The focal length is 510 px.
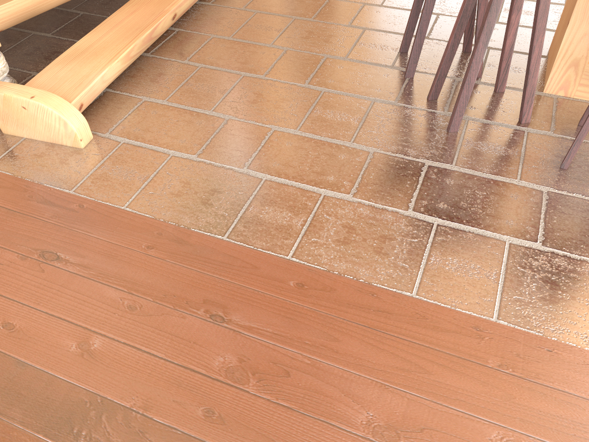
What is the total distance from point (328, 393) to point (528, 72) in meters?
1.84

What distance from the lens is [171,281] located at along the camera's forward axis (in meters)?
2.03

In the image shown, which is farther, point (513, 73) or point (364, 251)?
point (513, 73)

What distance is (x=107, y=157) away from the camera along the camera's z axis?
8.48 feet

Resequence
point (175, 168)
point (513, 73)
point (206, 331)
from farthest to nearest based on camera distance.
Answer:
point (513, 73), point (175, 168), point (206, 331)

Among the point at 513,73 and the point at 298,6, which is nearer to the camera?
the point at 513,73

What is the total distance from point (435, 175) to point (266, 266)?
95 cm

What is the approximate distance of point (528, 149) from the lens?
2543 millimetres

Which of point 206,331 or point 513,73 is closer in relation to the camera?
point 206,331

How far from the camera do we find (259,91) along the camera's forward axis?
2978mm

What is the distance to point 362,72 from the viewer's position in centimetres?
310

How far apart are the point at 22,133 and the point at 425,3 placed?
89.1 inches

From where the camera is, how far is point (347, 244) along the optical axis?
214 centimetres

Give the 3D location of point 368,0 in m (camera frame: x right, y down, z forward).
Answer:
(0.56, -1.64, 3.80)

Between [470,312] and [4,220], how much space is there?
203cm

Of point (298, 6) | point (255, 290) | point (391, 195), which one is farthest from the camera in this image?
point (298, 6)

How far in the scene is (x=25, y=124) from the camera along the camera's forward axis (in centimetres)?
264

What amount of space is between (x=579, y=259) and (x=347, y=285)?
3.11 feet

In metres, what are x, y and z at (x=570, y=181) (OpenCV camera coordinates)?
(1.29, -0.19, 2.37)

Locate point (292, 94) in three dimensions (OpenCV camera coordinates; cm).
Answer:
(-1, -73, 294)

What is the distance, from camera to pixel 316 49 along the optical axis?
331cm

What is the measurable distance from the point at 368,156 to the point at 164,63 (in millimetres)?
1542

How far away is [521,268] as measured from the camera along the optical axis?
2.03 meters
